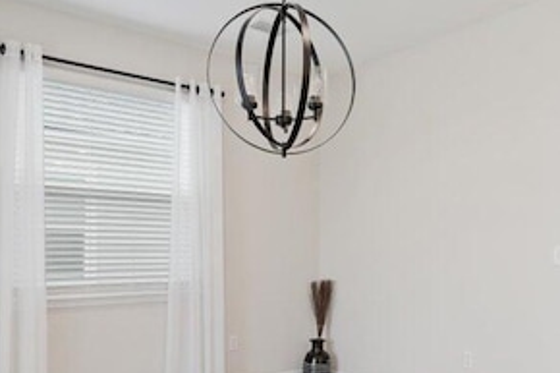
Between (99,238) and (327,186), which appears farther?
(327,186)

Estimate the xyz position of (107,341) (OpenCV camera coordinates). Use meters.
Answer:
(-1.22, 1.12, 4.24)

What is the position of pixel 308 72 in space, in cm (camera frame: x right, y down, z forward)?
(13, -46, 241)

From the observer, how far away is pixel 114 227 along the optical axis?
436 cm

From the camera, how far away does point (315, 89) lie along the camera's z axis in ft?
8.63

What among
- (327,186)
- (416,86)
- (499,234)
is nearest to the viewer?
(499,234)

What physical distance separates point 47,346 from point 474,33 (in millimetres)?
3618

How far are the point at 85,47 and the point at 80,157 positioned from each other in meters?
0.78

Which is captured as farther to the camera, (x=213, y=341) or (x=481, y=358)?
(x=213, y=341)

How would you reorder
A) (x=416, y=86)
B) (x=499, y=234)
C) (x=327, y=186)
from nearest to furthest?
(x=499, y=234)
(x=416, y=86)
(x=327, y=186)

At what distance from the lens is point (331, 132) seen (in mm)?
5381

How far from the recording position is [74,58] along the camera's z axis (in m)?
4.30

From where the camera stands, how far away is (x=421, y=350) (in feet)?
14.0

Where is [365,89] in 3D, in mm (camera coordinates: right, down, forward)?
(764, -824, 5029)

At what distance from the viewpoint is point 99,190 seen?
170 inches

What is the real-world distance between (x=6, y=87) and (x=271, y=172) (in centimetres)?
209

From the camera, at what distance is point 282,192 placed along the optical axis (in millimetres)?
5226

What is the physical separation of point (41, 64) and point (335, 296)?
2.92 metres

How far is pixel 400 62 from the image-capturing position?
469 cm

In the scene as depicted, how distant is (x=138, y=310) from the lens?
439 centimetres

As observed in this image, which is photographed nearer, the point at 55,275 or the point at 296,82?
the point at 55,275

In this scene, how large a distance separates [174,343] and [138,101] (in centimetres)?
183

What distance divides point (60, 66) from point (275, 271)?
228 centimetres
